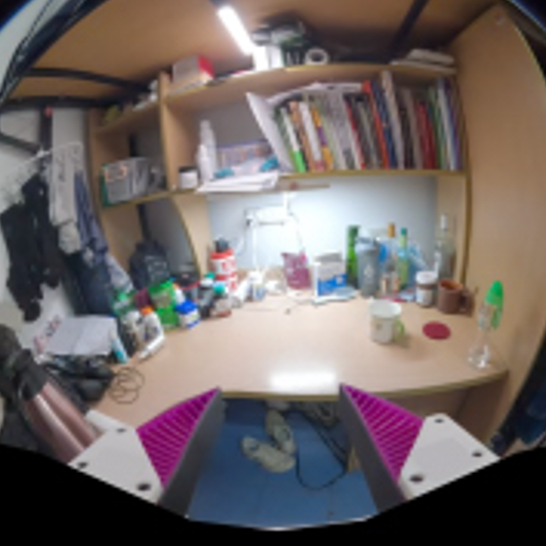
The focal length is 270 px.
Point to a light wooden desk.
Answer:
(279, 343)

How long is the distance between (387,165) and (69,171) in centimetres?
104.0

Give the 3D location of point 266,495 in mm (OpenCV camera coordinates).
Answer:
(-33, 969, 880)

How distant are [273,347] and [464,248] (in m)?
0.719

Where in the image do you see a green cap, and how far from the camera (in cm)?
(495,294), 44.8 cm

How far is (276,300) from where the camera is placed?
1.037 meters

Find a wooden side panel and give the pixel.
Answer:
(507, 158)

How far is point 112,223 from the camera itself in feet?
3.267

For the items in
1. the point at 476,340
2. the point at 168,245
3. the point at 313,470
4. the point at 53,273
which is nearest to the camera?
the point at 476,340

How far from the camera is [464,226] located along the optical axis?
72.8cm

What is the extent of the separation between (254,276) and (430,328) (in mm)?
654

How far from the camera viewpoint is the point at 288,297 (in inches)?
41.33

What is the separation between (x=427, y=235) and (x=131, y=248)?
137.2cm

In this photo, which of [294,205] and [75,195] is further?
[294,205]

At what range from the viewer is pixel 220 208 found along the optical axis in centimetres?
119.7

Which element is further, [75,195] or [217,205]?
[217,205]

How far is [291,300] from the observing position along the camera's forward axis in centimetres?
102.0

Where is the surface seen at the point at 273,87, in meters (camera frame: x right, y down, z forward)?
(-0.003, -0.646, 0.777)

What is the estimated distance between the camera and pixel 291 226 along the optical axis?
1.212m

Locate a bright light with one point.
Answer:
(235,29)

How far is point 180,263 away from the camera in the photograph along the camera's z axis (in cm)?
133.3
